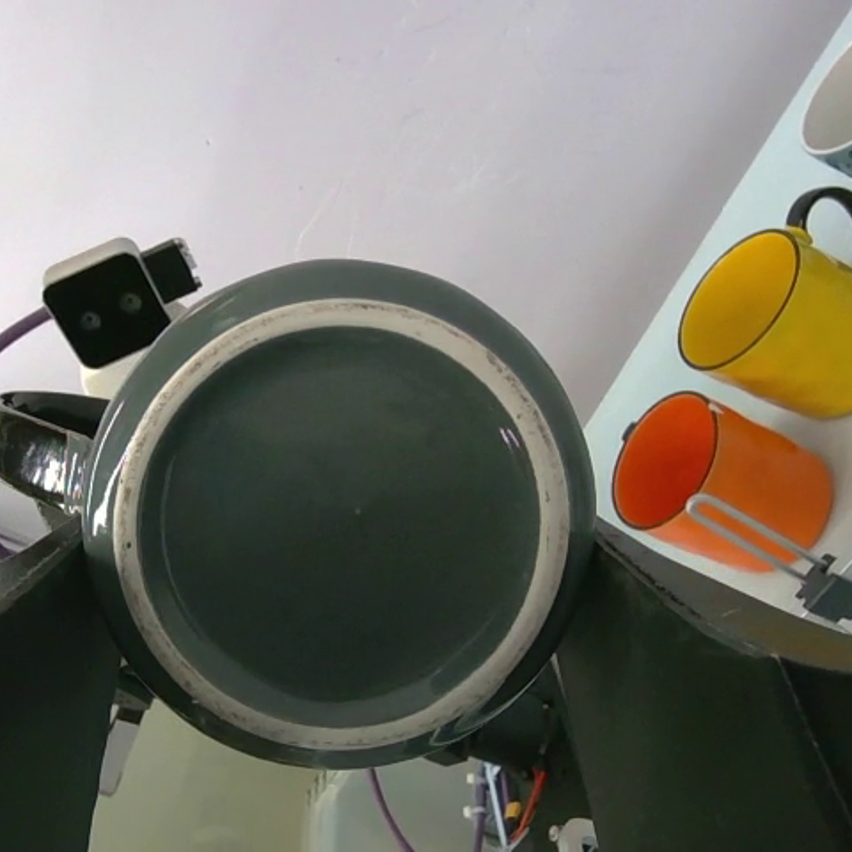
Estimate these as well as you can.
> A box must be placed so both the cup at (792, 327) and the dark grey mug at (331, 492) are to its right in the image. Which one should it sit just beside, the cup at (792, 327) or the dark grey mug at (331, 492)?
the dark grey mug
> If the photo were rotated 90 degrees clockwise, which would be further right: the dark grey mug at (331, 492) or the cup at (792, 327)?
the cup
> Suppose the cup at (792, 327) gets towed away from the dark grey mug at (331, 492). Which side of the cup at (792, 327) is at the front, left or right?
right
